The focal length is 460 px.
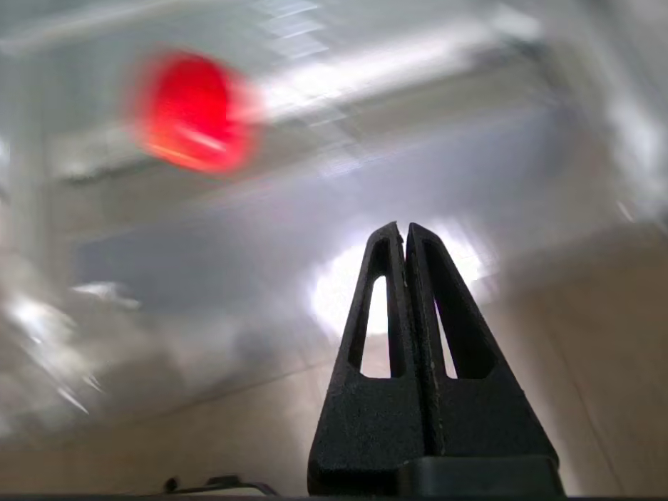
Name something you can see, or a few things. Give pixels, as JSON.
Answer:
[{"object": "fruit", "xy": [192, 112]}]

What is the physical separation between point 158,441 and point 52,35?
3.317 feet

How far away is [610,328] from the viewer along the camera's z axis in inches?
43.82

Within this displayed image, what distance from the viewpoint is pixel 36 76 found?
39.9 centimetres

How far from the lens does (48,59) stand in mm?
401

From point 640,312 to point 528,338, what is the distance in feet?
0.98

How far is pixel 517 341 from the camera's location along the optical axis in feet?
3.70

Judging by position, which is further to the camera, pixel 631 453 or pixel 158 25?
pixel 631 453

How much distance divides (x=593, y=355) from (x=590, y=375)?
5.0 centimetres

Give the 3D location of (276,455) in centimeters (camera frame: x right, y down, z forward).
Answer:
(-13.6, 49.2, 110.4)

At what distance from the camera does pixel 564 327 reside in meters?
1.13

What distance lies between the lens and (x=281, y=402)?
1.14m

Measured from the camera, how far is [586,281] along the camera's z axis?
1.16m

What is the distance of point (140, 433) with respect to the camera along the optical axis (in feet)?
3.80

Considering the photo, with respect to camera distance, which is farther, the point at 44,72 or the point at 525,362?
the point at 525,362

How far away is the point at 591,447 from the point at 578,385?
14.3cm

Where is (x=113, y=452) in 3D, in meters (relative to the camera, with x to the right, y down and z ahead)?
(-0.537, 0.494, 1.149)
